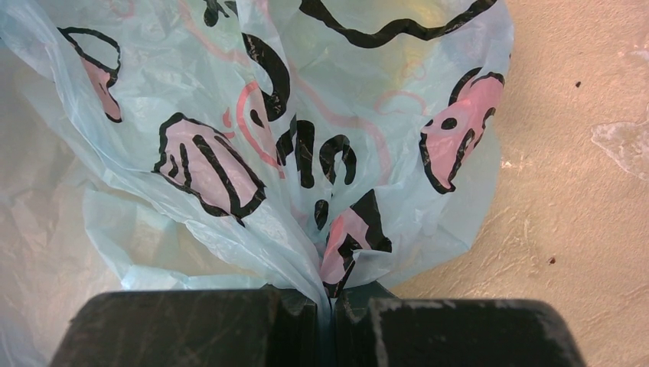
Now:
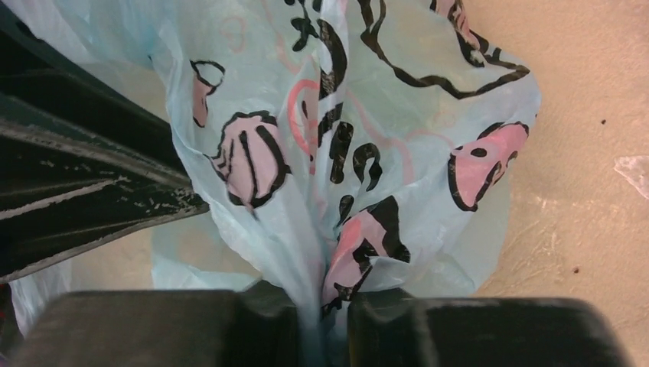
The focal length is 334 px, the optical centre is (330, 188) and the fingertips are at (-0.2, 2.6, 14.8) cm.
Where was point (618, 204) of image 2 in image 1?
[596, 181]
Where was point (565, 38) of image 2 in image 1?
out of view
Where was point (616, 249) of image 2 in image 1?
[595, 233]
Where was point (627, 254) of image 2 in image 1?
[607, 238]
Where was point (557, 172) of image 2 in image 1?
[529, 147]
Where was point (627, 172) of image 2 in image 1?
[606, 143]
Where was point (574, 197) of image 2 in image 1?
[547, 177]
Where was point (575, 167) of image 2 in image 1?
[547, 141]
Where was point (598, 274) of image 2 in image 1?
[576, 263]
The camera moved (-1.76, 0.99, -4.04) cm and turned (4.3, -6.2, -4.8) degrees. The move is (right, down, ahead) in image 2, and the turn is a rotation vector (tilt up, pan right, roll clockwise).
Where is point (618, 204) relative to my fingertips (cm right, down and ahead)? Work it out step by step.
Same point in image 1: (596, 181)
Lens distortion: small
Corrected for the turn = (596, 181) rotated by (-4.3, 6.2, 4.8) degrees = (661, 233)
Shift in x = 661 − 618 = 43 px
Pixels from centre = 661 − 330 = 331 px
Depth = (focal length × move right − pixels from centre × move ahead) ÷ shift = (334 × (-1.76) − 331 × (-4.04)) ÷ 43 = (-587.84 − (-1337.24)) ÷ 43 = 749.4 ÷ 43 = 17.4 cm
Right of the camera ≈ 15.2 cm
Down from the camera ≈ 0.9 cm
Offset = (right, down, depth) − fingertips = (15.2, 0.9, 17.4) − (-0.2, 2.6, 14.8) = (15.4, -1.7, 2.6) cm
Between the fingers? no
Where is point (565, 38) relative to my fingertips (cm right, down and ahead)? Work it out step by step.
Same point in image 1: out of view, so can't triangulate
Depth by eye ≈ 18.9 cm
Right of the camera ≈ 13.6 cm
Down from the camera ≈ -8.6 cm
Offset = (right, down, depth) − fingertips = (13.6, -8.6, 18.9) − (-0.2, 2.6, 14.8) = (13.8, -11.2, 4.1) cm
Between the fingers? no
